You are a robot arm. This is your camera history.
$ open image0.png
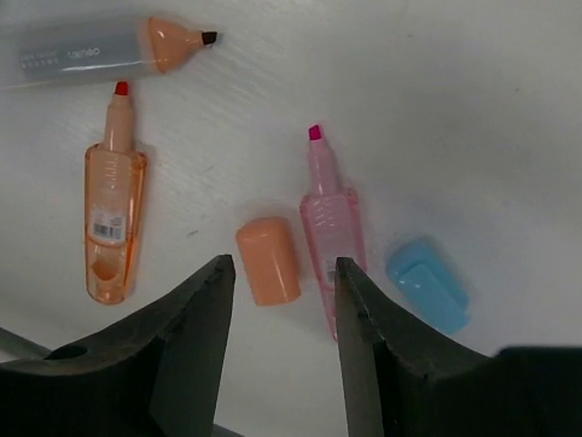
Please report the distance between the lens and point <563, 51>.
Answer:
7.5 inches
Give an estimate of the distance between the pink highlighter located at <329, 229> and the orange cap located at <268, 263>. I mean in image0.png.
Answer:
1.3 inches
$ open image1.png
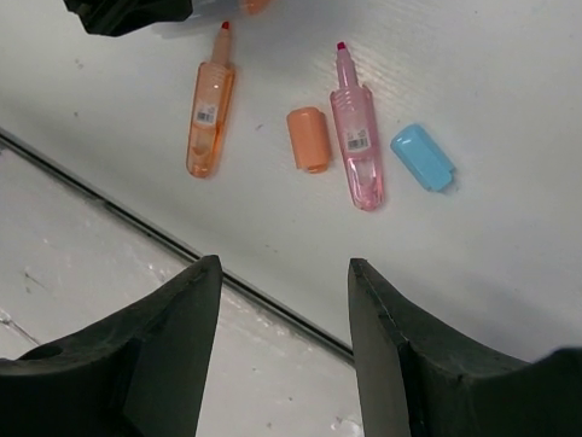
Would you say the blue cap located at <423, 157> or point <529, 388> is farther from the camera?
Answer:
the blue cap located at <423, 157>
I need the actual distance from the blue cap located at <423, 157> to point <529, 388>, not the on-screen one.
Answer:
10.9 inches
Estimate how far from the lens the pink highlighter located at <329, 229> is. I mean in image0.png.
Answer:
8.6 inches
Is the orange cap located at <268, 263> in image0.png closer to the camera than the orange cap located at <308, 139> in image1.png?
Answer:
yes
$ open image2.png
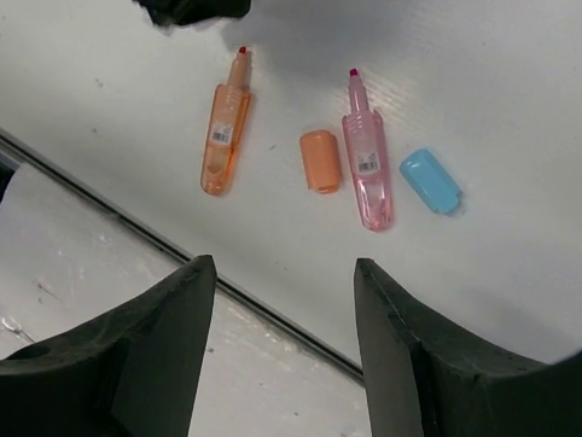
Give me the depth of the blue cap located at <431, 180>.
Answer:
12.3 inches
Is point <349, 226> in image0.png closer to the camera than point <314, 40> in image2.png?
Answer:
yes
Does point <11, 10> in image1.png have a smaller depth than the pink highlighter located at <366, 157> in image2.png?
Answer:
no
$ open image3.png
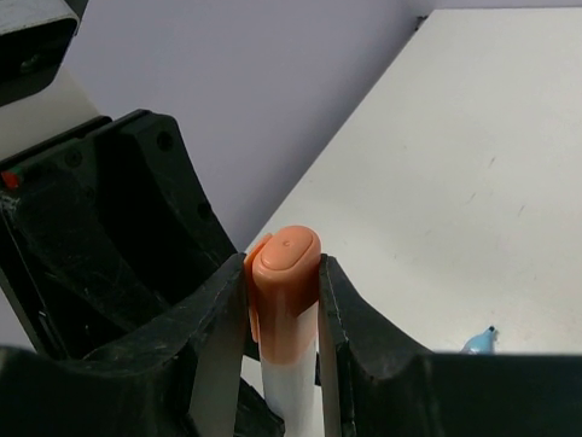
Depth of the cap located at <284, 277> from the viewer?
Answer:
4.9 inches
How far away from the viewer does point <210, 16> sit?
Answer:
27.6 inches
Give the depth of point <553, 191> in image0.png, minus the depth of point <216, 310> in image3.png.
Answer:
4.5 inches
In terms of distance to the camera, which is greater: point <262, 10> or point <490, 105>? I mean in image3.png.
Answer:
point <262, 10>
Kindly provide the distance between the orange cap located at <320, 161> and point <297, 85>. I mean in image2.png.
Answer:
2.5 inches
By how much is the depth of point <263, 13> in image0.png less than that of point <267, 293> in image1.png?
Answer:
6.6 inches
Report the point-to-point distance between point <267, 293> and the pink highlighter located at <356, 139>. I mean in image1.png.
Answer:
5.3 inches
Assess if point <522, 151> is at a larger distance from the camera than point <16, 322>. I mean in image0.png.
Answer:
no
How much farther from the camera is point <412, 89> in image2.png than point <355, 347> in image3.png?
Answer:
9.7 inches
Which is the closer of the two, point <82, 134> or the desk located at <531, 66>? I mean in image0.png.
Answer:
the desk located at <531, 66>
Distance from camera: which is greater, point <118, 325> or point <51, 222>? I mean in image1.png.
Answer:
point <51, 222>
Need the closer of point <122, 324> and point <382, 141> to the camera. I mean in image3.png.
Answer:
point <122, 324>
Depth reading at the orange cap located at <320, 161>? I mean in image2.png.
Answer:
13.1 inches
